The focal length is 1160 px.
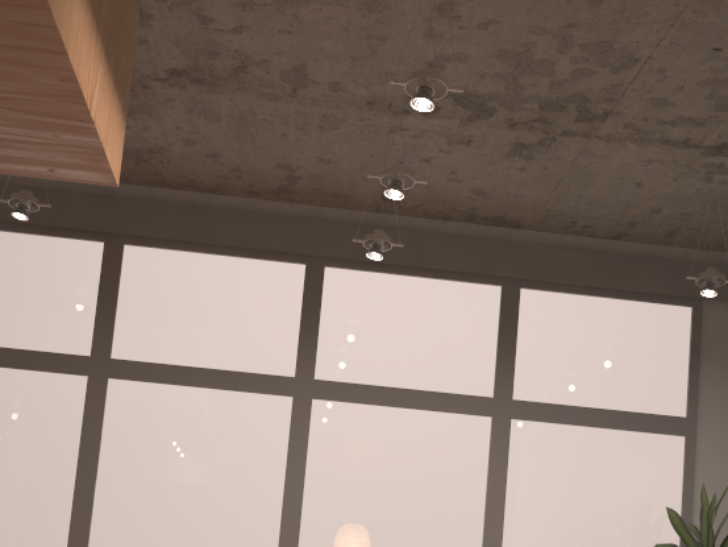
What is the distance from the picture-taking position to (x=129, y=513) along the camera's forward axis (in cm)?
562

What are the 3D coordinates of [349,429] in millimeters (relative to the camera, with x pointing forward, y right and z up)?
(5810, -74, -780)

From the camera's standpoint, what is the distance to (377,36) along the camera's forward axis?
169 inches

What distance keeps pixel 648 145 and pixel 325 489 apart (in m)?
2.24

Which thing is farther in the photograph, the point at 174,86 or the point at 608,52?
the point at 174,86

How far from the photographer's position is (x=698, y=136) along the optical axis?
191 inches

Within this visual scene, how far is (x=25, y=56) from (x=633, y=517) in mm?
4063

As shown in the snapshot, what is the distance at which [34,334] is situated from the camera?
581 centimetres

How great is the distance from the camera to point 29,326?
582 cm

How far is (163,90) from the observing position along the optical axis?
4906mm

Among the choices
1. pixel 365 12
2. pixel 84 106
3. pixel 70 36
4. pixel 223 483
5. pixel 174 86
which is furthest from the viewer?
pixel 223 483

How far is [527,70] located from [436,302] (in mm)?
1838

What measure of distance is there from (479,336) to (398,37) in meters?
2.12

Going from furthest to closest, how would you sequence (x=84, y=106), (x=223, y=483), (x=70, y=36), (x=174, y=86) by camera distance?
(x=223, y=483), (x=174, y=86), (x=84, y=106), (x=70, y=36)

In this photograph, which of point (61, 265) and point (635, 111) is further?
point (61, 265)

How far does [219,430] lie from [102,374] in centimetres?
64

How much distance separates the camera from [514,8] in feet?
13.2

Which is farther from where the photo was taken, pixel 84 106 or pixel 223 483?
pixel 223 483

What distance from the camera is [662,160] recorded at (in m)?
5.11

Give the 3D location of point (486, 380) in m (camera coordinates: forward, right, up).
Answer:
(5.93, 0.63, -0.55)

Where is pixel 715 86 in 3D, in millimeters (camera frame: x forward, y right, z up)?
(4404, 1296, 679)

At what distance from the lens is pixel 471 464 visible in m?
5.81

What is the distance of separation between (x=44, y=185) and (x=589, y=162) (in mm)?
2731
